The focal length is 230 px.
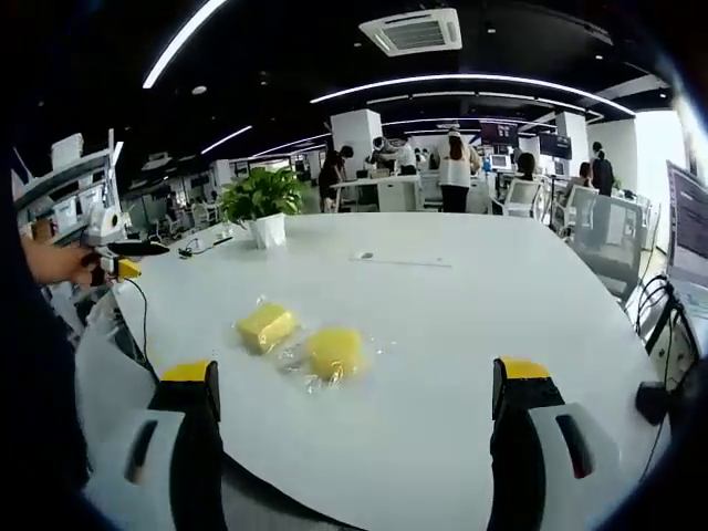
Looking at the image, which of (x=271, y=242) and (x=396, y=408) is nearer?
(x=396, y=408)

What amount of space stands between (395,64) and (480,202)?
100.70 inches

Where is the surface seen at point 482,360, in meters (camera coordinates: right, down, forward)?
(0.181, 0.142, 0.275)

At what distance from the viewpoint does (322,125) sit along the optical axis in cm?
534.8

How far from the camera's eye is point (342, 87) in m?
3.468

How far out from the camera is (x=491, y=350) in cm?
28.7

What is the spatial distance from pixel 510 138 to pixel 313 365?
3446 mm

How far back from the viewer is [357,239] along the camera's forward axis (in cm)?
83.8

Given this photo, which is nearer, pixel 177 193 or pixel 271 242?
pixel 271 242

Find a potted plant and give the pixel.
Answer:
(261, 206)

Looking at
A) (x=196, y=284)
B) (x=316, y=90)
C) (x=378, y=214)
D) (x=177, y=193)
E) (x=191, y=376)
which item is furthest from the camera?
(x=177, y=193)

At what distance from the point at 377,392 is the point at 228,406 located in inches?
8.35

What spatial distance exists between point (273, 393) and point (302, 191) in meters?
0.778

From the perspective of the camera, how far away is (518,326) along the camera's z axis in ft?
1.029

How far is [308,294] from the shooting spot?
1.696 ft

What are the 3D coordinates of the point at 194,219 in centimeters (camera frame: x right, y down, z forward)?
(-450.9, -114.8, 528.9)

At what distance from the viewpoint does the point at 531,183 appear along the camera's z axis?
1.727 meters

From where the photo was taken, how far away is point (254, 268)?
2.319ft
